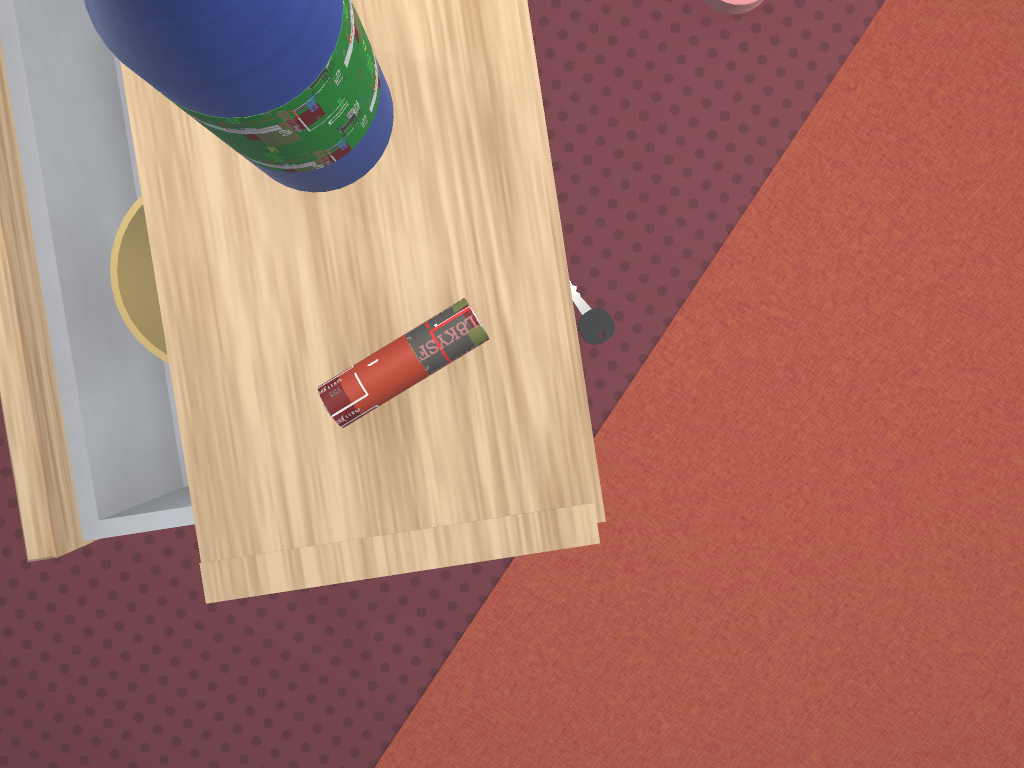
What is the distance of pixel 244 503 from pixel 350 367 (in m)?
0.069

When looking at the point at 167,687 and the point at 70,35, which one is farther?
the point at 167,687

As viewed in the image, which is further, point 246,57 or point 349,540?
point 349,540

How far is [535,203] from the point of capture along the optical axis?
0.375 meters

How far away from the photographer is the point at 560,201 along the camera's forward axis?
0.706 m

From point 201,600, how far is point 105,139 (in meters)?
0.356

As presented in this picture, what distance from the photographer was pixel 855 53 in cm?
150.6

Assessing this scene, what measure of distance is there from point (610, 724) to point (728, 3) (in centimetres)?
116.5

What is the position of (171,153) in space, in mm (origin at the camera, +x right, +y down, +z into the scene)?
(-131, -89, 374)

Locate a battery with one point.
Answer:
[402,363]

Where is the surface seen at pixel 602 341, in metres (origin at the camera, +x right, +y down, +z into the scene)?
(0.066, -0.031, 0.705)

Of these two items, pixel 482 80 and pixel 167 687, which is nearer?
pixel 482 80

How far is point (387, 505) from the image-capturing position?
378mm

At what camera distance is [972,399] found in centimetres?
152.0

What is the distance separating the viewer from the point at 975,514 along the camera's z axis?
1.524 m

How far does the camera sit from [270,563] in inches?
14.86

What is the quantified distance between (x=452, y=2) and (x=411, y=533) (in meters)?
0.205

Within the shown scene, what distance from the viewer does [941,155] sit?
1.510m
